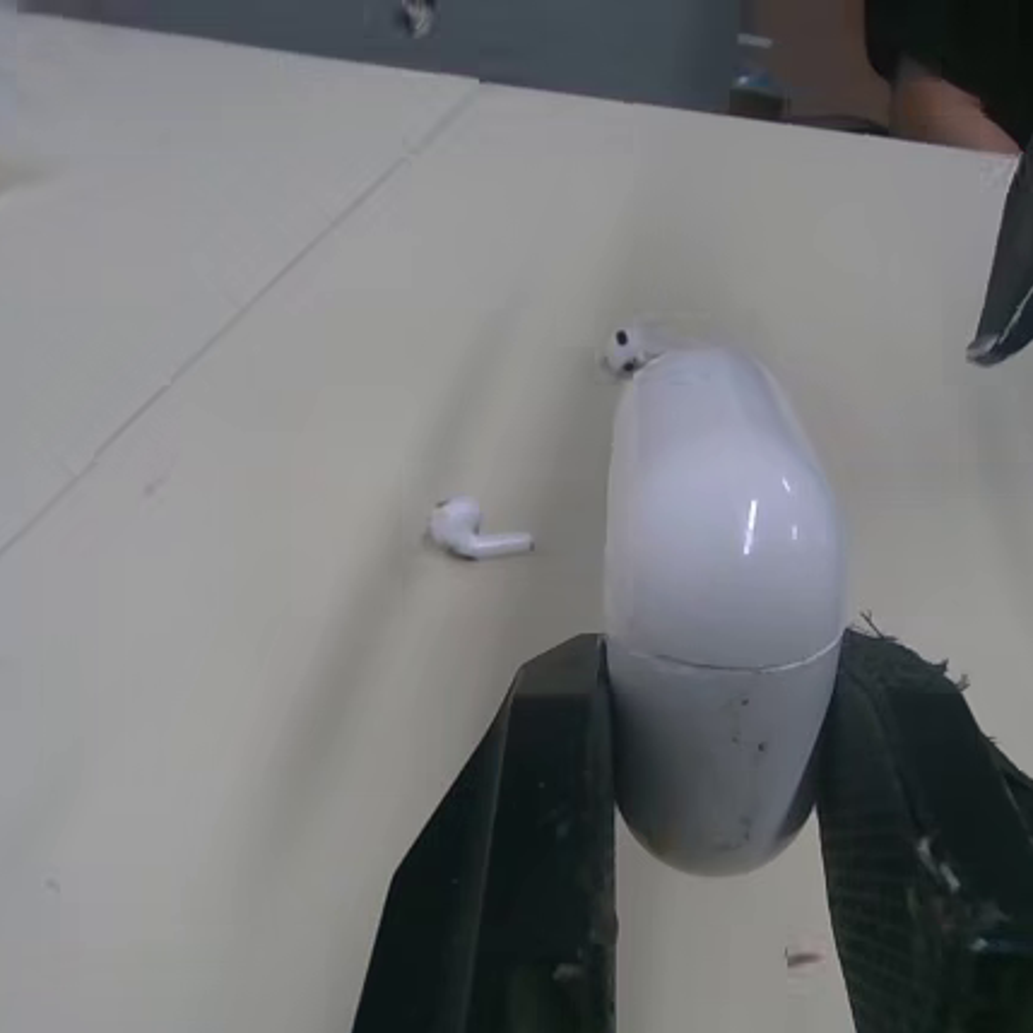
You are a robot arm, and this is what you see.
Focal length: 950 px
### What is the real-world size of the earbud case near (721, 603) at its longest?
49 mm

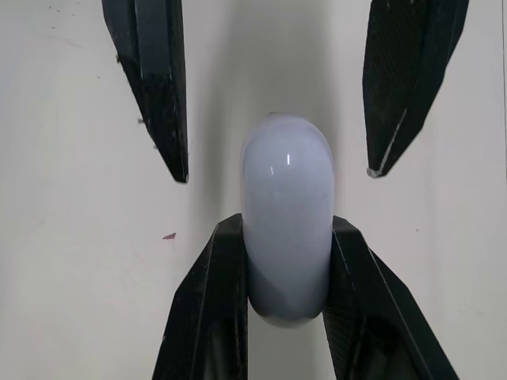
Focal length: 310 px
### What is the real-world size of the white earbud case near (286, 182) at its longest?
50 mm

